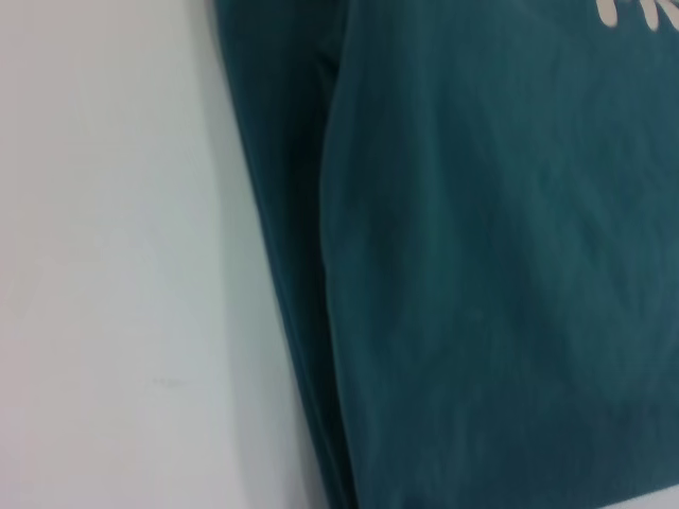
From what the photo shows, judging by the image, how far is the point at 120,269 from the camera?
196 millimetres

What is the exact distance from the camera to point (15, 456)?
0.169 meters

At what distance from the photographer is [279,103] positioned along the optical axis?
0.766ft

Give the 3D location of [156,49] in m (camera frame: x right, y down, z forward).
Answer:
(-0.061, -0.073, 0.227)

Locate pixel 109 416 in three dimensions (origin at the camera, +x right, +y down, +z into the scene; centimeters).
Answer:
(-6.2, 4.4, 18.1)

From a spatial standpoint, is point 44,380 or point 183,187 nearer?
point 44,380

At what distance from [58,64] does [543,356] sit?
0.193 metres

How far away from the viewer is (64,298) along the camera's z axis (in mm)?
187

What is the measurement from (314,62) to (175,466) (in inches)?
5.84

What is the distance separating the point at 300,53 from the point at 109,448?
0.494 feet

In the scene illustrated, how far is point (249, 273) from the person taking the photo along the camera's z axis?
0.213 m

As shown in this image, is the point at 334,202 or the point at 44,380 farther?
the point at 334,202

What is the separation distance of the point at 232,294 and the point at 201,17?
0.349 feet

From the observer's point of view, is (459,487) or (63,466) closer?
(63,466)

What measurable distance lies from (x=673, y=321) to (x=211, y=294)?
0.626 ft

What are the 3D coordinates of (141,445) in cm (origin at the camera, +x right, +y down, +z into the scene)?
(-5.3, 5.2, 18.2)

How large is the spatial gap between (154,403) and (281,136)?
10.1 cm

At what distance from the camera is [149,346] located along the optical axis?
7.56 inches

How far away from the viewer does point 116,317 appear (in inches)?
7.53

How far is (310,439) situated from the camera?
20.2 centimetres

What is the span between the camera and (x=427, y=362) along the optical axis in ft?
0.695
